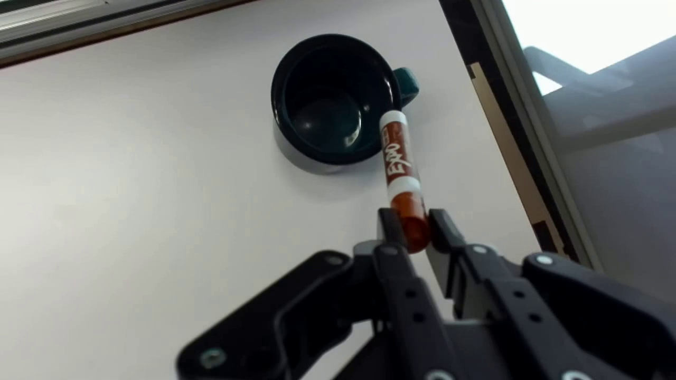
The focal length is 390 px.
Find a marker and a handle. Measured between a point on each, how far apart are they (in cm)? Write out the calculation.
Marker: pixel (396, 152), depth ≈ 19.5 cm
Handle: pixel (406, 87), depth ≈ 34.4 cm
Difference in the image plane ≈ 7.9 cm
Depth difference = 34.4 - 19.5 = 14.9 cm
Distance = √(difference in the image plane² + depth difference²) = √(7.9² + 14.9²) = 16.9 cm
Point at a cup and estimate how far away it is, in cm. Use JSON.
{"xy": [279, 106], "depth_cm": 29.1}
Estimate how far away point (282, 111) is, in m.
0.291
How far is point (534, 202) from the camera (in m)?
1.296
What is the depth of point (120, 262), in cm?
34.0
